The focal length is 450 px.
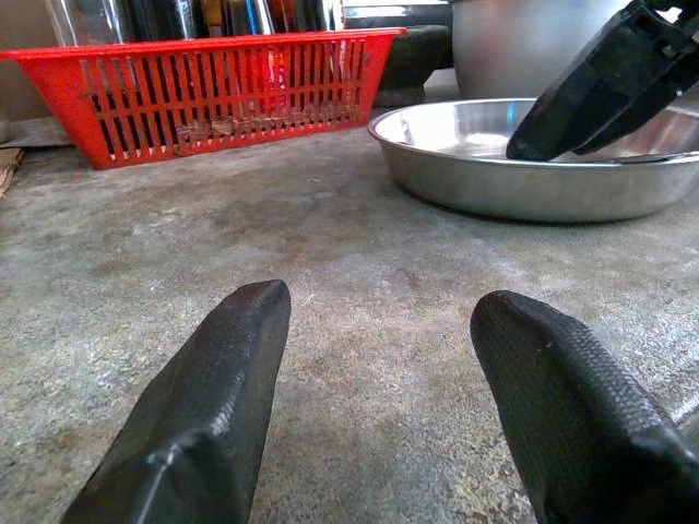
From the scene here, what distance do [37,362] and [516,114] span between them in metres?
0.309

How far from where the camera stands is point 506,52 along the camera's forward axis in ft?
1.272

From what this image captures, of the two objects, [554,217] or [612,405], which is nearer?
[612,405]

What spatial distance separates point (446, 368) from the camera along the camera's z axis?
12.6cm

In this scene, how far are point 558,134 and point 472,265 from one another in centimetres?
8.5

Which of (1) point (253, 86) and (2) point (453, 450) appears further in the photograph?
(1) point (253, 86)

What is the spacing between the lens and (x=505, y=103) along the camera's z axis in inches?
12.45

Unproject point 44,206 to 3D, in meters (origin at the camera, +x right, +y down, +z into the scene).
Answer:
(-0.190, -0.036, 0.271)

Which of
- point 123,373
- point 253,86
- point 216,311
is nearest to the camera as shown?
point 216,311

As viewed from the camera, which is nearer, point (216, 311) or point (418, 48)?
point (216, 311)

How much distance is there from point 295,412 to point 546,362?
0.218 ft

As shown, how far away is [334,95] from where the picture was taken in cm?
40.5

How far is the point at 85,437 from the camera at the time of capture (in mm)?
110

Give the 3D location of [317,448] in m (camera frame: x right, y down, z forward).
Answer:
(-0.008, 0.043, 0.104)

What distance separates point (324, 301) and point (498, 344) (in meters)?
0.077

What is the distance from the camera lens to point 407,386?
0.396 feet

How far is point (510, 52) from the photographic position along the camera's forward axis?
38.5 centimetres

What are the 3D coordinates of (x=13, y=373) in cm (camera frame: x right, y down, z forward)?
(-10.2, 3.3, 13.3)

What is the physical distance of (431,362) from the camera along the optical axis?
0.129 meters

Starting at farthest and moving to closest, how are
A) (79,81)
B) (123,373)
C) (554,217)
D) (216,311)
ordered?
(79,81)
(554,217)
(123,373)
(216,311)

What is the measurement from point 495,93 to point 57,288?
0.391m

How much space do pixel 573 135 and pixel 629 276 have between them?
0.254 feet

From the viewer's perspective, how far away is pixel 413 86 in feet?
1.780
